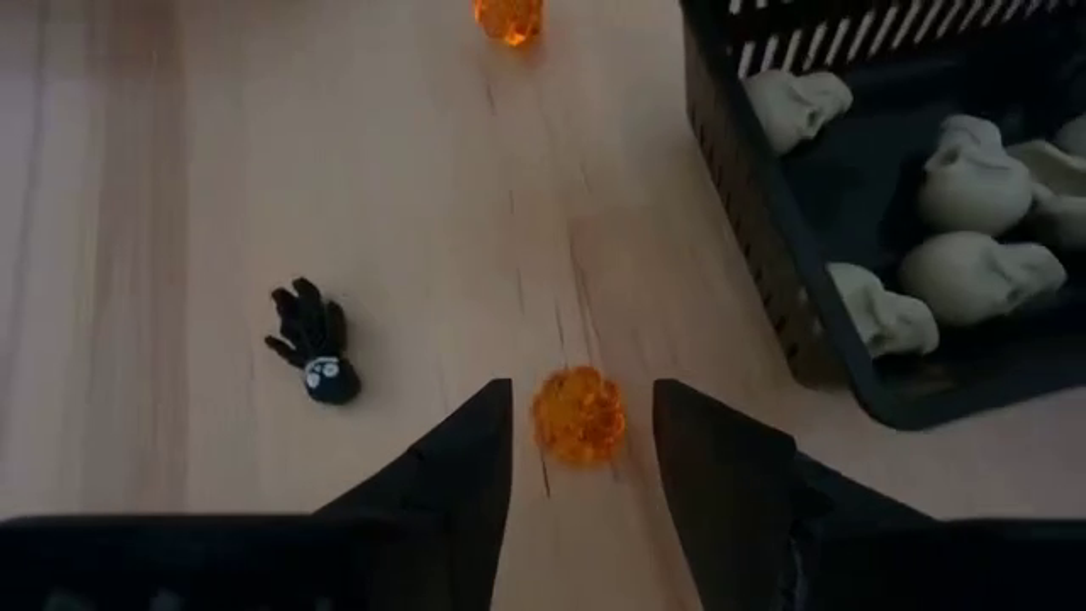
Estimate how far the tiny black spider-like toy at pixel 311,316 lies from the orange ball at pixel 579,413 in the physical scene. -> 7.4 cm
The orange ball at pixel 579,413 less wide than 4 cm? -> Yes
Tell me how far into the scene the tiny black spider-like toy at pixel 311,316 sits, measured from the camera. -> 14.3 cm
